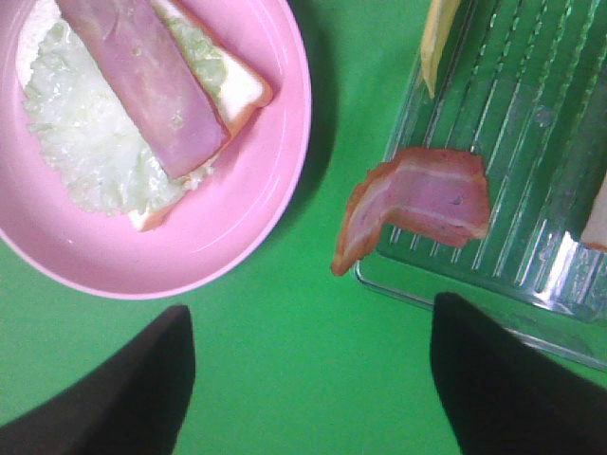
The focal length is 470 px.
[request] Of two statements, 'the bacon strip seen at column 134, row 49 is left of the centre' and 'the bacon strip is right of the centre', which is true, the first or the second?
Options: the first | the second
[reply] the first
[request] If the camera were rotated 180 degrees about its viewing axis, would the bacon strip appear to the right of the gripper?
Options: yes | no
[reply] yes
